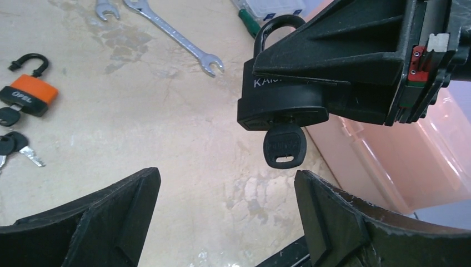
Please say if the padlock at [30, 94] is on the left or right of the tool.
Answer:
left
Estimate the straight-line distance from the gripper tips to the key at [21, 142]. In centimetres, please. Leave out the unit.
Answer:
29.5
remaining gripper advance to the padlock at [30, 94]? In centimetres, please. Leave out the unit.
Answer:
15.3
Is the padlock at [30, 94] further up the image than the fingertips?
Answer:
yes
